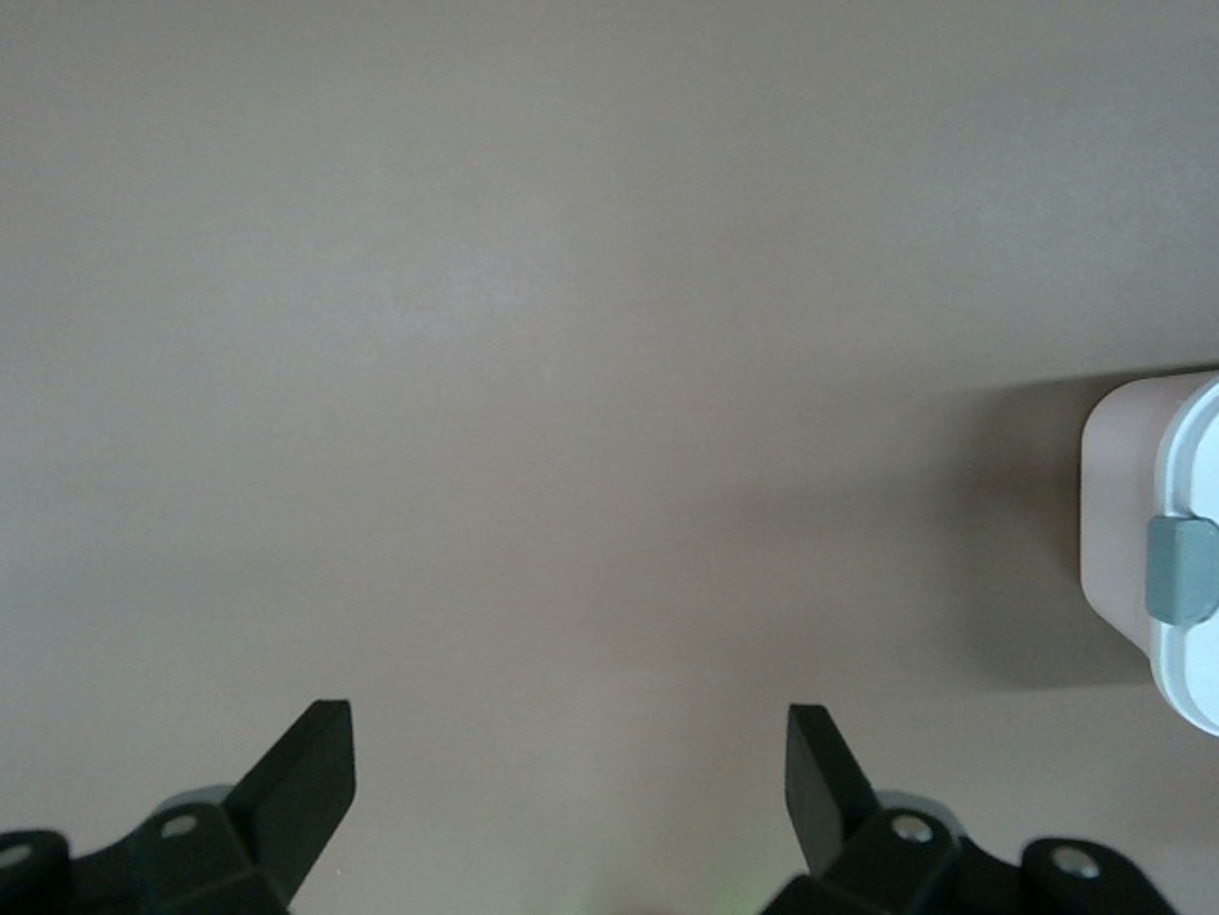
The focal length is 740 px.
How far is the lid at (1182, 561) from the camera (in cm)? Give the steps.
Real size ≈ 19.2 cm
Endpoints: (1182, 405), (1182, 713)
Apparent size = 713 − 405 = 308 px
Distance = focal length × real size ÷ apparent size = 740 × 19.2 ÷ 308 = 46.1 cm
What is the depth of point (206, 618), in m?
0.648
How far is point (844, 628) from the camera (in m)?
0.615
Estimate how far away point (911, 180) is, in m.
0.546
